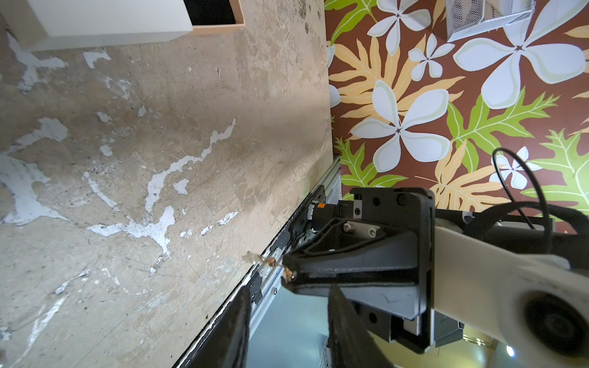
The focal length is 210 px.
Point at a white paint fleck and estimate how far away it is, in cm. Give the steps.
Pixel: (90, 55)
Endpoints: (86, 61), (105, 51)
Span in the image = √((105 − 86)² + (61 − 51)²) = 21 px
Physical span ≈ 1.4 cm
Distance = focal length × physical span / span in the image = 210 × 1.4 / 21 = 14.0 cm
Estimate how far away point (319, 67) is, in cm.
52.1
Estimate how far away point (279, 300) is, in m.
0.38
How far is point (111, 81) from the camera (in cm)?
14.9
